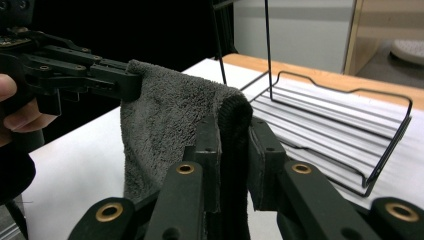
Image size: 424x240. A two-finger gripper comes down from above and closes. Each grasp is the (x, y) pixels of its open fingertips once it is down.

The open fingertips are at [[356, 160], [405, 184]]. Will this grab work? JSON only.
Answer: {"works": true}

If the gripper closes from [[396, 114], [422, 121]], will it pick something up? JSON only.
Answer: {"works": false, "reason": "off_balance"}

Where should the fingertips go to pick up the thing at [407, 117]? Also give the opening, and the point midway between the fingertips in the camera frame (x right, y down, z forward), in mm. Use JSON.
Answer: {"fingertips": [[374, 151], [401, 161]], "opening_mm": 27, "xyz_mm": [211, 44, 259]}

